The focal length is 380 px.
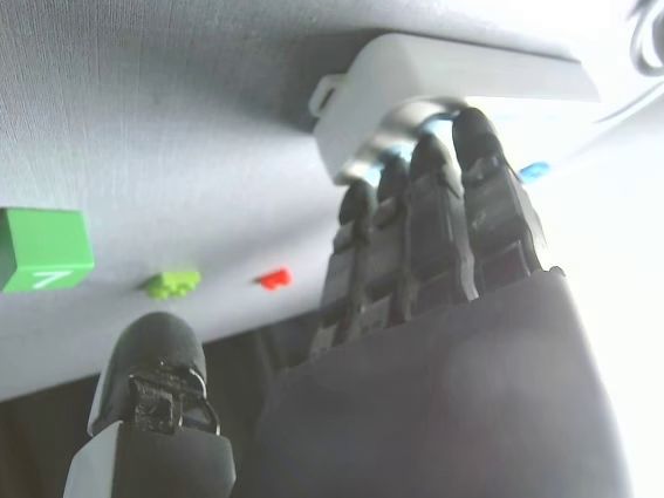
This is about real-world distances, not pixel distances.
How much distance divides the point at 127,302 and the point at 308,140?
0.253 meters

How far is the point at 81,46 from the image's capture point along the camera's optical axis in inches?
4.75

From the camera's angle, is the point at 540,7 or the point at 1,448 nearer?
the point at 540,7

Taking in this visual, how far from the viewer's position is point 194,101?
0.517 feet

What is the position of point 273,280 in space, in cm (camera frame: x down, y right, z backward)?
(3.7, -6.7, -45.1)

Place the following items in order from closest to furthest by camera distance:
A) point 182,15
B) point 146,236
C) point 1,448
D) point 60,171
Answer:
point 182,15 < point 60,171 < point 146,236 < point 1,448

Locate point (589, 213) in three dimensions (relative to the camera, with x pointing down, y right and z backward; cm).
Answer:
(-4.7, 34.4, -49.4)

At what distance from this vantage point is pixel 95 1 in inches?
4.33

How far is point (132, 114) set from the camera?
0.500 ft

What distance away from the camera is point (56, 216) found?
18.8 centimetres

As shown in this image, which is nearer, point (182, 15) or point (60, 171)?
point (182, 15)

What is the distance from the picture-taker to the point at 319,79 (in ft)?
0.559

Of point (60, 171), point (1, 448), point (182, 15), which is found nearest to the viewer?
point (182, 15)

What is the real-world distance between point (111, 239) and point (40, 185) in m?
0.071

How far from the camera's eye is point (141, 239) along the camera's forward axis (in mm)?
252

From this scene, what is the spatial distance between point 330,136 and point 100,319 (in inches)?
12.41

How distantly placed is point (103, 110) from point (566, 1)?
201 mm

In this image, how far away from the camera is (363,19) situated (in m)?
0.148

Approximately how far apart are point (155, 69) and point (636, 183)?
0.547m

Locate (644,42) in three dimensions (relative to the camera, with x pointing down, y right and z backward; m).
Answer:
(-0.113, 0.170, -0.201)

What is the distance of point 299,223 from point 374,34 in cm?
18.5

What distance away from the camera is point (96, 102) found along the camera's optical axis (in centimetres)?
14.2
